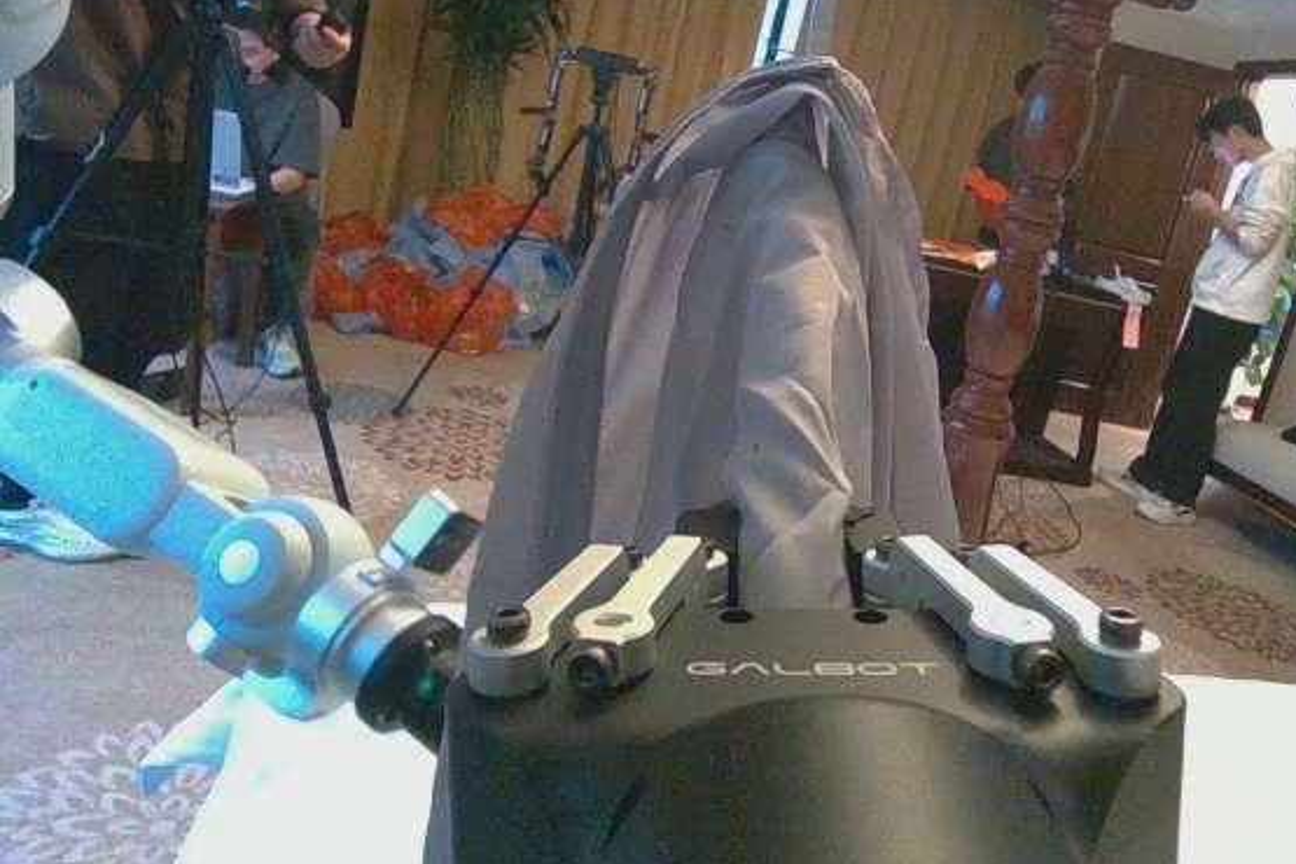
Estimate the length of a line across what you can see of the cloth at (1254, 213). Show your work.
True span ≈ 63.4 cm
Opposite edges: (1226, 315), (1271, 153)
Span in pixels = sqrt((1271 - 1226)^2 + (315 - 153)^2) = 168 px
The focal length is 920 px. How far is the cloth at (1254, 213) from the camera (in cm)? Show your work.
Distance from the camera = focal length * true span / span in pixels = 920 * 63.4 / 168 = 347.2 cm
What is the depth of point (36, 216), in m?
1.546
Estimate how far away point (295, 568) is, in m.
0.505
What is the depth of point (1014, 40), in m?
5.616
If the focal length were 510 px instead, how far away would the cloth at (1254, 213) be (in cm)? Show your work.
Distance from the camera = focal length * true span / span in pixels = 510 * 63.4 / 168 = 192.5 cm
